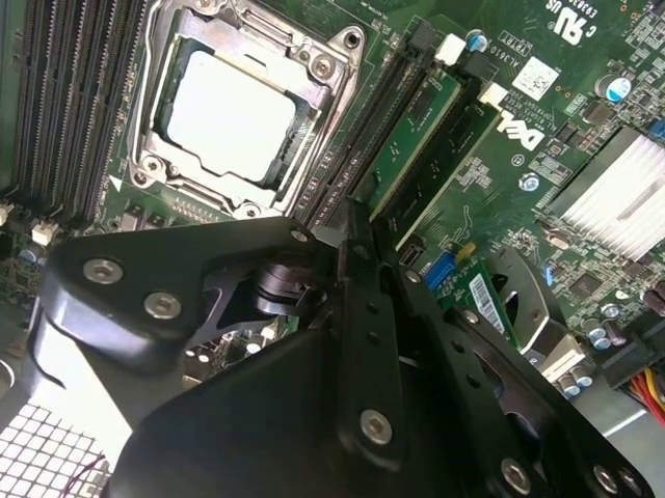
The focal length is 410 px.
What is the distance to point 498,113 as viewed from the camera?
0.132 m

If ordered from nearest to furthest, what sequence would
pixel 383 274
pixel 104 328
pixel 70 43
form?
pixel 104 328 → pixel 383 274 → pixel 70 43

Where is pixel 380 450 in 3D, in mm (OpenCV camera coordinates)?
(7, 30, 61)

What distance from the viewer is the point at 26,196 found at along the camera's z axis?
0.618ft

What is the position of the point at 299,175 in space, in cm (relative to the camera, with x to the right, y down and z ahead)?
(-1.3, -3.0, 17.7)

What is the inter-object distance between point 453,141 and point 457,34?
3.8 centimetres

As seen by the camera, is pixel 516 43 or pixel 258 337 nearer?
pixel 516 43

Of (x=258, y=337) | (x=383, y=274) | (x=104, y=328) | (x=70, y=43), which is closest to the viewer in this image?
(x=104, y=328)

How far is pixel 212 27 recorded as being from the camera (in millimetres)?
145

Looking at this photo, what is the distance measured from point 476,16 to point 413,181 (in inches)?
2.46

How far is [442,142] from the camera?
6.19 inches

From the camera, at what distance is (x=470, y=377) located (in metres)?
0.087

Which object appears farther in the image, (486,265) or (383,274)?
(486,265)

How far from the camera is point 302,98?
0.156m

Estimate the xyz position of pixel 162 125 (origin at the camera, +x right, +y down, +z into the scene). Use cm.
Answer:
(-6.8, -4.9, 16.6)

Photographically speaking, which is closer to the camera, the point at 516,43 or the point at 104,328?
the point at 104,328

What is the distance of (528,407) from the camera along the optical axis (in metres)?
0.098

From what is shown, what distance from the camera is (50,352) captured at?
7.4 cm

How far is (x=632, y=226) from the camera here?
0.555 ft

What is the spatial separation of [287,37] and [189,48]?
1.42 inches

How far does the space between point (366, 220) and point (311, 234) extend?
0.035m

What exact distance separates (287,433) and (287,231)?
0.063 meters

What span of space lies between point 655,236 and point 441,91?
0.113 metres
